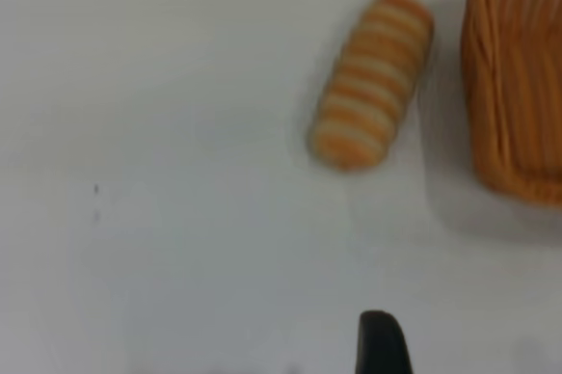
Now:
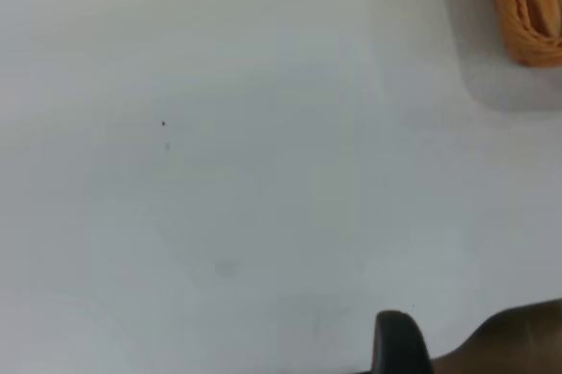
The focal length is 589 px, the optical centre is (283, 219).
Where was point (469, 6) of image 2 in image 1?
[442, 118]
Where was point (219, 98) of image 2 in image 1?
[166, 170]
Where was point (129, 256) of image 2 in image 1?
[30, 338]
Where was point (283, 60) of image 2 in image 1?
[243, 140]
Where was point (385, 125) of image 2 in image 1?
[341, 229]
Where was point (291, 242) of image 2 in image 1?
[222, 345]
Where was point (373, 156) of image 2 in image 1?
[324, 261]
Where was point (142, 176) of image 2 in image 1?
[62, 245]
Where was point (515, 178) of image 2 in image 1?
[467, 308]
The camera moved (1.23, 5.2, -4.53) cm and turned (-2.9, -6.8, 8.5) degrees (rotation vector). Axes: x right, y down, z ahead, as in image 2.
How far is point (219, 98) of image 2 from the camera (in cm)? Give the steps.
In image 1: (166, 170)
Lens distortion: small
With the camera's turn undone = (166, 170) rotated by (2.9, 6.8, -8.5) degrees = (229, 154)
Shift in y = 154 - 98 = 56 px
Pixels from centre = 154 - 219 = -65 px
Depth = (focal length * move down - pixels from centre * move ahead) / shift = (589 * 5.2 - (-65) * (-4.53)) / 56 = (3062.8 - 294.45) / 56 = 2768.35 / 56 = 49.4 cm
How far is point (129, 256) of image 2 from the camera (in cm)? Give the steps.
In image 1: (30, 338)
Lens distortion: small
With the camera's turn undone = (30, 338) rotated by (2.9, 6.8, -8.5) degrees = (128, 332)
Shift in y = 332 - 256 = 76 px
Pixels from centre = 332 - 219 = 113 px
Depth = (focal length * move down - pixels from centre * move ahead) / shift = (589 * 5.2 - 113 * (-4.53)) / 76 = (3062.8 - (-511.89)) / 76 = 3574.69 / 76 = 47.0 cm
